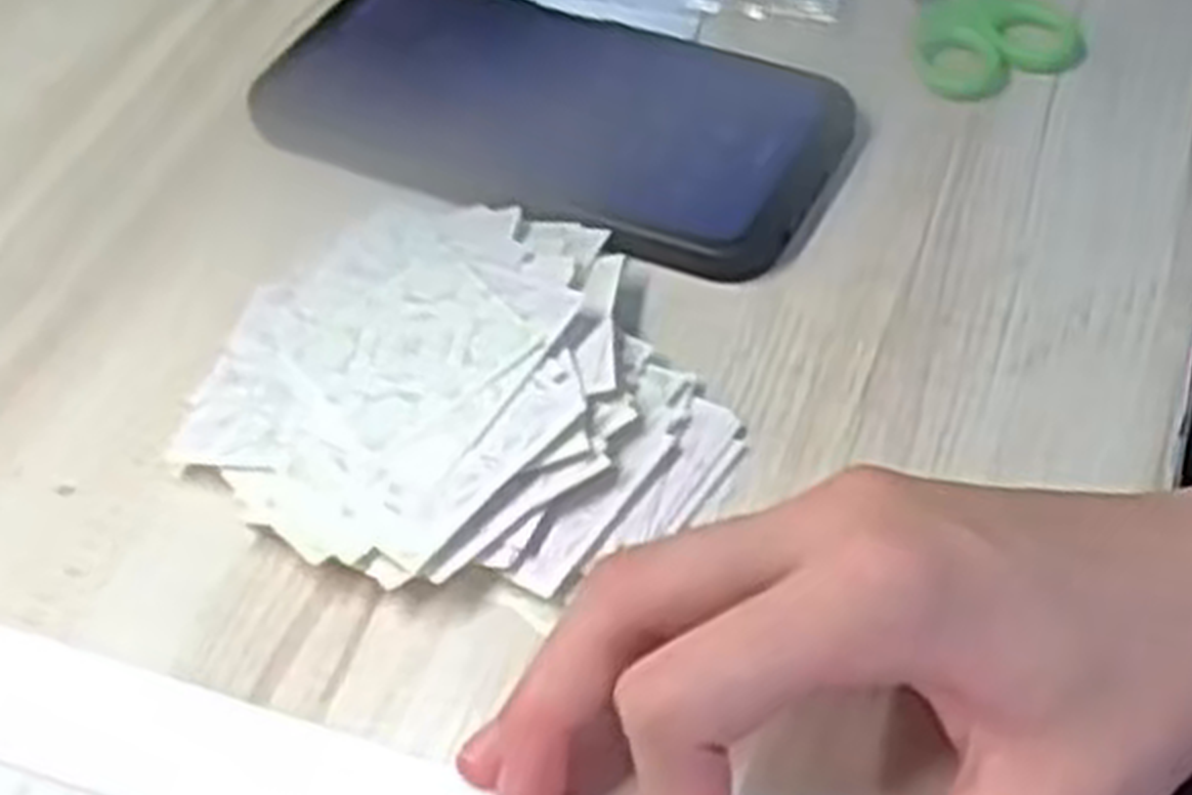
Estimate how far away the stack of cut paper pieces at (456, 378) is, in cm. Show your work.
Edge pixels: (171, 440), (744, 436)
Physical span ≈ 13.7 cm
Apparent span = sqrt((744 - 171)^2 + (440 - 436)^2) = 573 px
Focal length ≈ 1530 px
Distance from the camera = focal length * physical span / apparent span = 1530 * 13.7 / 573 = 36.6 cm
